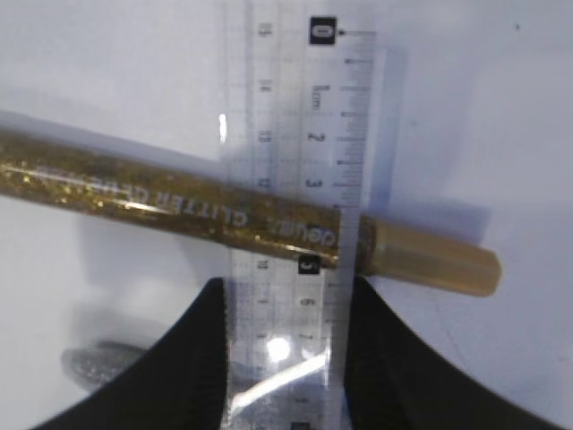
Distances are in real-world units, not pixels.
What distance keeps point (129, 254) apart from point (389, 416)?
0.075 metres

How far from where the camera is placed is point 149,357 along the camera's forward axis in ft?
0.262

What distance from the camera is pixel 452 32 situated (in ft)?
0.314

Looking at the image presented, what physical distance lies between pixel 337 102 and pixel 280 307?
5.3 cm

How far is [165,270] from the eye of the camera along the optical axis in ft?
0.383

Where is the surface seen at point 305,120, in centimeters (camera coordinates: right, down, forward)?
(0.4, -1.7, 9.8)

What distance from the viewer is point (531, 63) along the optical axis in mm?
98

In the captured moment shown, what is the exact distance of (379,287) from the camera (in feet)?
0.389

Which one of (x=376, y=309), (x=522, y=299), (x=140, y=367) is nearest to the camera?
(x=140, y=367)

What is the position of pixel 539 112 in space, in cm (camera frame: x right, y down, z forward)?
(5.8, -2.0, 10.2)

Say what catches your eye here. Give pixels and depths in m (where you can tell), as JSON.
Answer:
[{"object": "clear ruler", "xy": [286, 179]}, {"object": "gold glitter glue", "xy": [162, 192], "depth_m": 0.097}]

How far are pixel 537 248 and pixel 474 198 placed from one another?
0.076 ft

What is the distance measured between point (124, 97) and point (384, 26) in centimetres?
6.0

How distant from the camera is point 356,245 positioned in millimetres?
104

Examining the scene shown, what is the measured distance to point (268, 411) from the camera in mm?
123

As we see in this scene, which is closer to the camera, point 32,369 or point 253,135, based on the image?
point 253,135

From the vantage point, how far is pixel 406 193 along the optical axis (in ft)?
0.358
